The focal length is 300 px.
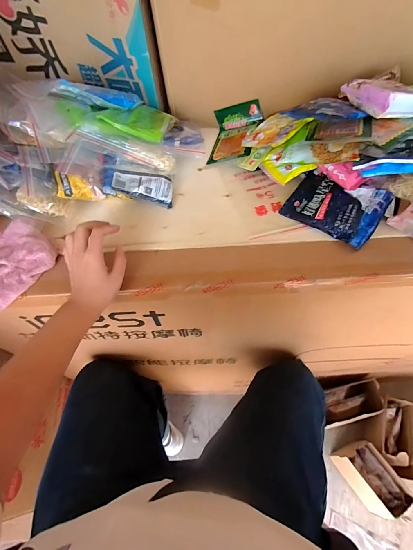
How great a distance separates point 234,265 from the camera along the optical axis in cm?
47.2

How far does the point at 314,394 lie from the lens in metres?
0.63

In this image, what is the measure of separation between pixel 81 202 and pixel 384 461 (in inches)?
41.66

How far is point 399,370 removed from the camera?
2.972 feet

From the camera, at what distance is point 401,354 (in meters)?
0.78

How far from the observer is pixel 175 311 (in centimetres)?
55.9

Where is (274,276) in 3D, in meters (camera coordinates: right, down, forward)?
(0.106, 0.002, 0.465)

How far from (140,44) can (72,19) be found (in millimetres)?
114

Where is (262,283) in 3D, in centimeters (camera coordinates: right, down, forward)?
(8.8, 1.4, 46.8)

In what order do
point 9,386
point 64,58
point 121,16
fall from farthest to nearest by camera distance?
point 64,58 > point 121,16 > point 9,386

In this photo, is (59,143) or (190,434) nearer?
(59,143)

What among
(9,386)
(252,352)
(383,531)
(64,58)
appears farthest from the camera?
(383,531)

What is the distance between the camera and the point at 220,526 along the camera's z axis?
0.853ft

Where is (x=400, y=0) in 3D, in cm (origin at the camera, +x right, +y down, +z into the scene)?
(29.8, -42.1, 45.6)

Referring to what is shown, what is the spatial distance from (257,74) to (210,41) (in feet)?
0.34

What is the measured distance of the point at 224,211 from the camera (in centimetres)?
54.7

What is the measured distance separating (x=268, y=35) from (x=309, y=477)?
76.1cm

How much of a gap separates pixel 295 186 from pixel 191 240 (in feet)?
0.71

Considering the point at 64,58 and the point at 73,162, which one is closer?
the point at 73,162

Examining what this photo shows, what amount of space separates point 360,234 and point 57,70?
2.105ft

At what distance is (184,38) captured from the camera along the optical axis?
1.699 feet

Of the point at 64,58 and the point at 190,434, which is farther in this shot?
the point at 190,434

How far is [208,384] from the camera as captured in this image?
1.06 meters
